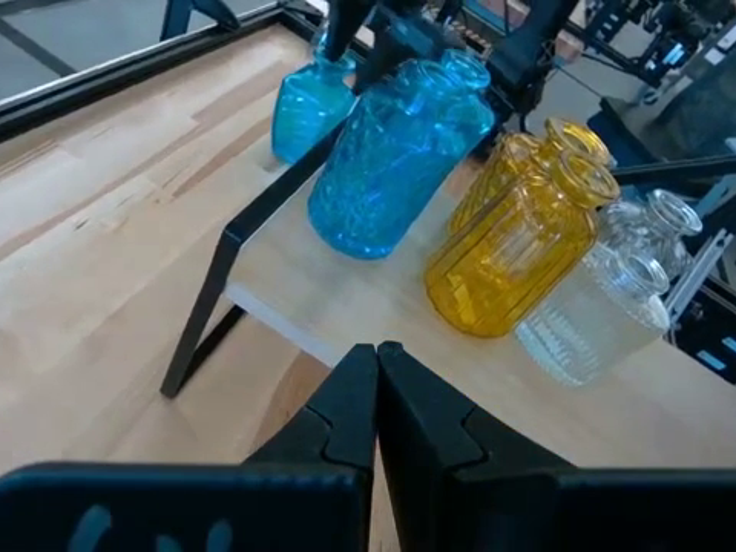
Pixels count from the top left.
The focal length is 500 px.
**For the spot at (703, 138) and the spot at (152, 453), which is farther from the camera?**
spot at (703, 138)

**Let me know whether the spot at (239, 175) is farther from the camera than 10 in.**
Yes.

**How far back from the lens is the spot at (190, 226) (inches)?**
17.7

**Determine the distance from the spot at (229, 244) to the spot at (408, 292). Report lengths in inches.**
4.7

